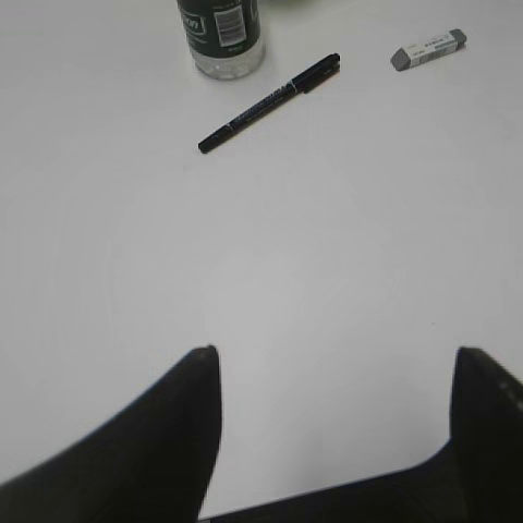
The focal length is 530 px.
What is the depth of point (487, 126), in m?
0.423
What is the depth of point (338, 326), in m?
0.347
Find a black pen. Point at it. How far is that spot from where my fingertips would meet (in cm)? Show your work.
Where the fingertips would meet: pixel (333, 382), depth ≈ 12.0 cm
Black pen: pixel (326, 68), depth ≈ 44.1 cm
Ahead = object depth − fingertip depth = 44.1 − 12.0 = 32.1 cm
Right of the fingertips ≈ 0.0 cm
Down from the fingertips ≈ -17.4 cm
Straight-line distance = √(ahead² + right² + down²) = √(32.1² + 0.0² + (-17.4)²) = 36.5 cm
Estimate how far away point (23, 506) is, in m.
0.063
